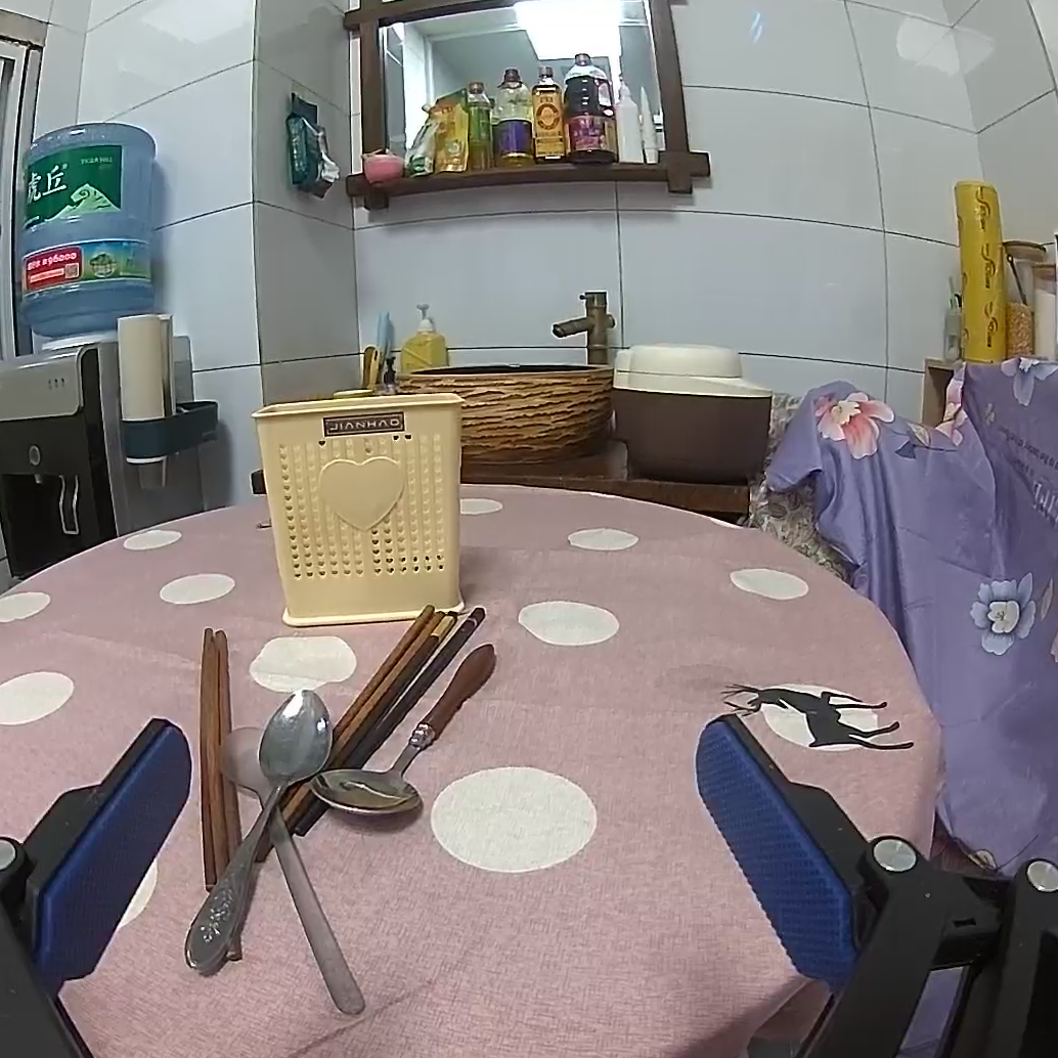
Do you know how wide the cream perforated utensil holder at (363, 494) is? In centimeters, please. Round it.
13 cm
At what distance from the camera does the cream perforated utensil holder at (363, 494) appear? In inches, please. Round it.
17 in
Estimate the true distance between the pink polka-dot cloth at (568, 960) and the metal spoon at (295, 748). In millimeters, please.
157 mm
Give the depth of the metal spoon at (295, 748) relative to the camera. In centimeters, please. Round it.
28 cm
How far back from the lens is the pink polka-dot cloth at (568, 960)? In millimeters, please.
177 mm
